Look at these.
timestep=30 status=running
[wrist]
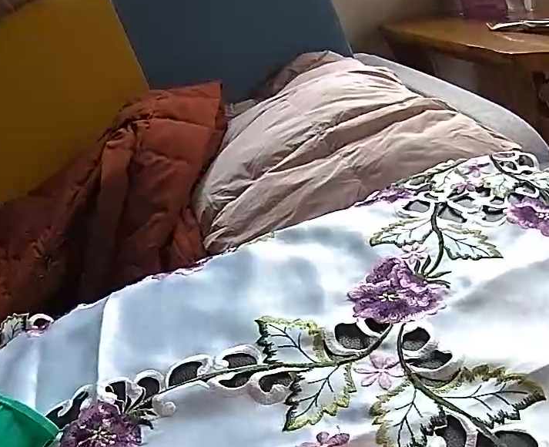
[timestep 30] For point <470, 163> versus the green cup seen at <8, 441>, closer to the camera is the green cup seen at <8, 441>.
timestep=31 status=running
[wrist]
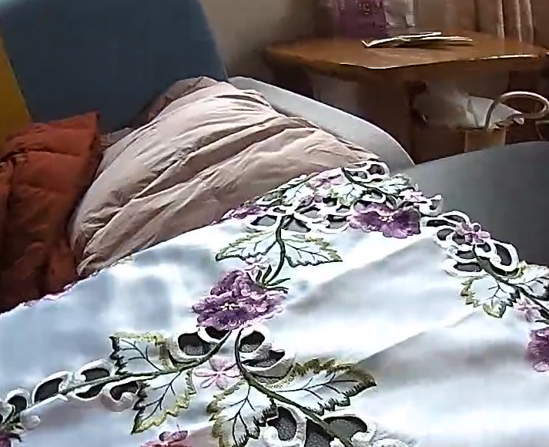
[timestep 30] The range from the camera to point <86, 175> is 65.0 centimetres.
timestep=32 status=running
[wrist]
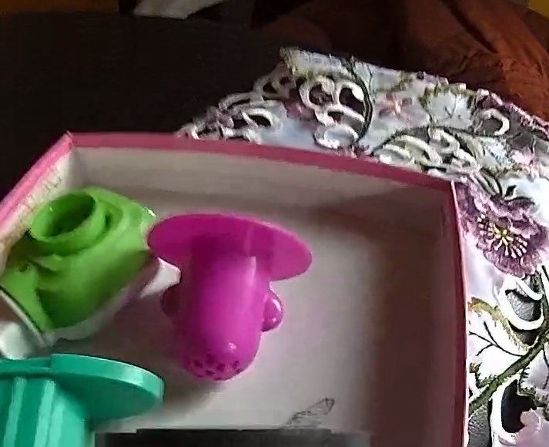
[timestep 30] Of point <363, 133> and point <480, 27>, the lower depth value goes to point <363, 133>.
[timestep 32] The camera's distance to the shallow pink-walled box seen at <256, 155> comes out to 21.5 centimetres.
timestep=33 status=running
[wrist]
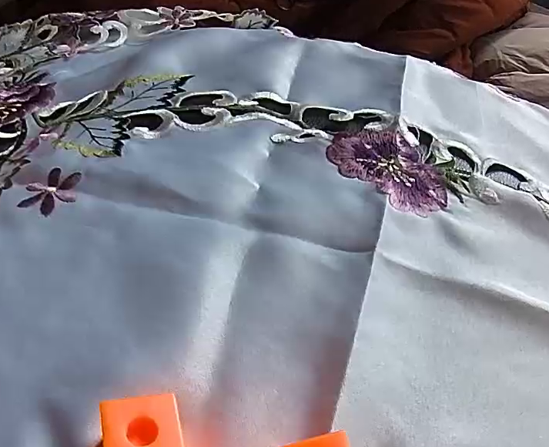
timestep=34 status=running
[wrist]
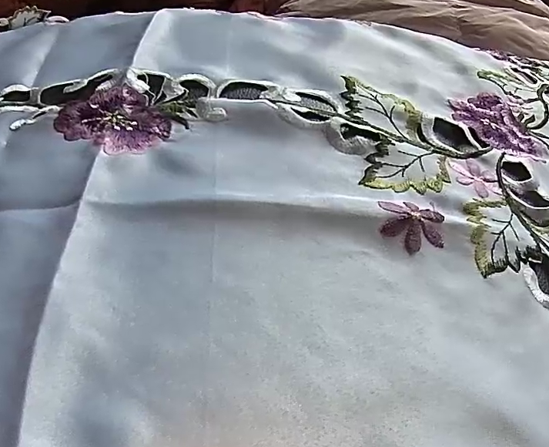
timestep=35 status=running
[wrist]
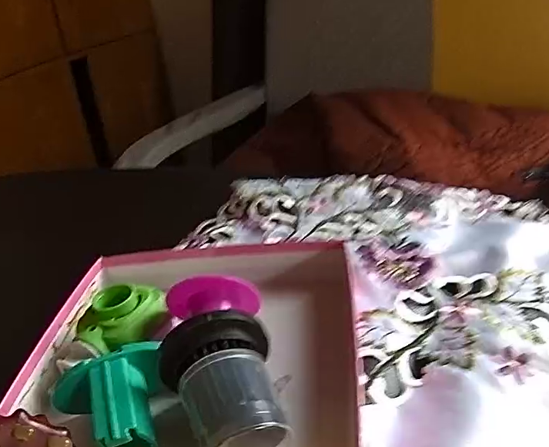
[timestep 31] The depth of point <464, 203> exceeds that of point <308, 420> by 17.0 centimetres.
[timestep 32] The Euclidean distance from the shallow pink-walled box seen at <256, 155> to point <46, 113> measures 19.1 centimetres.
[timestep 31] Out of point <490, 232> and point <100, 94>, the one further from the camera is point <100, 94>.
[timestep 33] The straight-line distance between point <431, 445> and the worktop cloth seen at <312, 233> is 8.8 centimetres.
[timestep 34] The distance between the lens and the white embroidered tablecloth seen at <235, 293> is 15.5 centimetres.
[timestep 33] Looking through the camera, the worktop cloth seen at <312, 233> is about 17.9 centimetres away.
